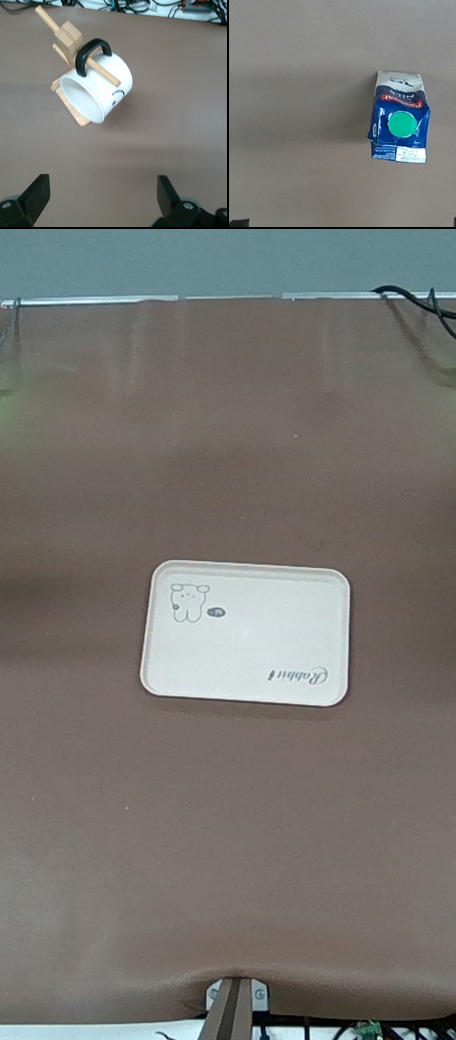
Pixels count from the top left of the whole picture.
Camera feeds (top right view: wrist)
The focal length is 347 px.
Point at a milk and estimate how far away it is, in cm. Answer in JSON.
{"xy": [400, 118], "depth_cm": 42.2}
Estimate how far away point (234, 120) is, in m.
0.63
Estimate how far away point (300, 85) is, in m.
0.62
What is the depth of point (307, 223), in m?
0.68
